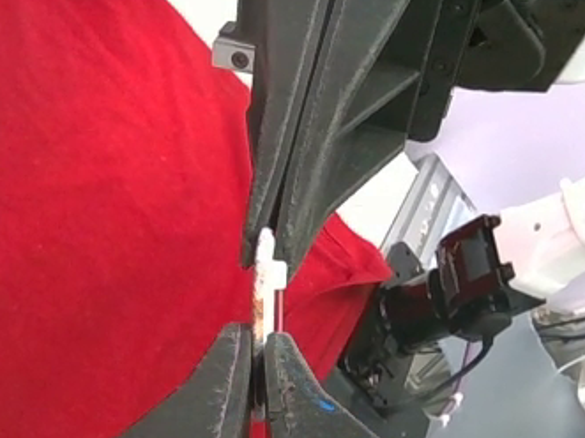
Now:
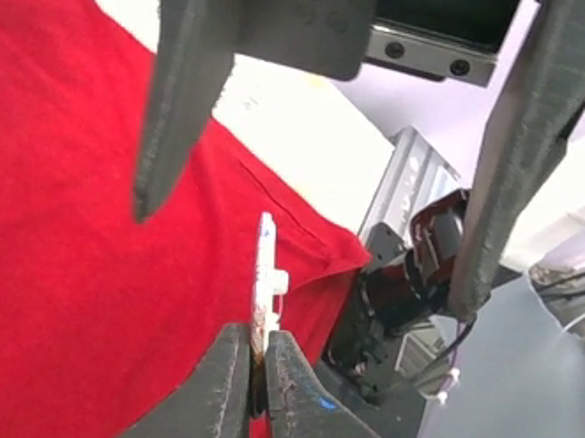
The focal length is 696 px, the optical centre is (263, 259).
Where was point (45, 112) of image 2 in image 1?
[102, 85]
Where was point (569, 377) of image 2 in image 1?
[560, 417]
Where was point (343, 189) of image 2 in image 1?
[371, 205]
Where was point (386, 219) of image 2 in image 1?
[405, 240]
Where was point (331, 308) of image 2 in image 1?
[349, 318]
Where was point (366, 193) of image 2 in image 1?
[389, 212]
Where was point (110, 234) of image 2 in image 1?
[153, 213]
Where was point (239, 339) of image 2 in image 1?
on the gripper
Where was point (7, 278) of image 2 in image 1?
[54, 241]
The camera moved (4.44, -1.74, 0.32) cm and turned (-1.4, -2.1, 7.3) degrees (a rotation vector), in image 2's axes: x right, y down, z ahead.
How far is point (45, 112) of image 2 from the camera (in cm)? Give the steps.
Same point in image 1: (102, 85)
Lens distortion: small
With the camera's turn undone = (102, 85) rotated by (1.4, 2.1, -7.3) degrees = (106, 89)
Shift in x = 106 - 45 = 61 px
Pixels from centre = 106 - 263 = -157 px
Depth = (focal length * move right - pixels from centre * move ahead) / shift = (696 * 4.44 - (-157) * 0.32) / 61 = (3090.24 - (-50.24)) / 61 = 3140.48 / 61 = 51.5 cm
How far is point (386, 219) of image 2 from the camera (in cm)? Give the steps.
Same point in image 1: (405, 240)
Lens distortion: small
With the camera's turn undone = (405, 240) rotated by (1.4, 2.1, -7.3) degrees = (427, 203)
Shift in x = 427 - 386 = 41 px
Pixels from centre = 427 - 263 = 164 px
Depth = (focal length * move right - pixels from centre * move ahead) / shift = (696 * 4.44 - 164 * 0.32) / 41 = (3090.24 - 52.48) / 41 = 3037.76 / 41 = 74.1 cm
